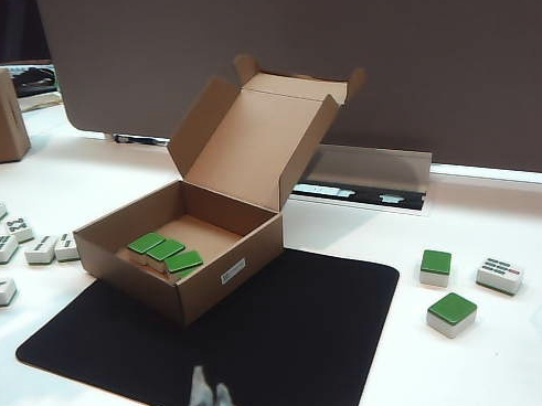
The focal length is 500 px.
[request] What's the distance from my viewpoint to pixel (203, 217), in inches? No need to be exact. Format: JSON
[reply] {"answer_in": 30}
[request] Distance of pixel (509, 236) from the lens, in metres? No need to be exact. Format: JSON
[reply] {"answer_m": 0.69}
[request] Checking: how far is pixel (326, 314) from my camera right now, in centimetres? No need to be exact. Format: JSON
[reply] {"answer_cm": 57}
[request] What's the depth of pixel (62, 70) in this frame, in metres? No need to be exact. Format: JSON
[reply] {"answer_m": 1.06}
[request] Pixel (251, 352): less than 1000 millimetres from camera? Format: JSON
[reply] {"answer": true}
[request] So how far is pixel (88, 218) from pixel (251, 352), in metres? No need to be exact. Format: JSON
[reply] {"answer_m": 0.41}
